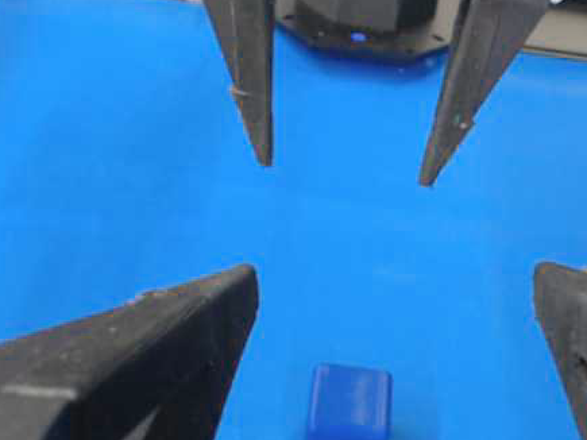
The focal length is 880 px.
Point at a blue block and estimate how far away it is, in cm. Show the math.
Pixel: (348, 432)
Opposite edges: (308, 418), (389, 428)
Apparent size = sqrt((389 - 308)^2 + (428 - 418)^2) = 82 px
Actual size: about 3.7 cm
Depth = focal length * actual size / apparent size = 880 * 3.7 / 82 = 39.7 cm
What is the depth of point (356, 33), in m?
0.722
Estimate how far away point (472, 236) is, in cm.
58.5
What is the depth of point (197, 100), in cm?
64.3
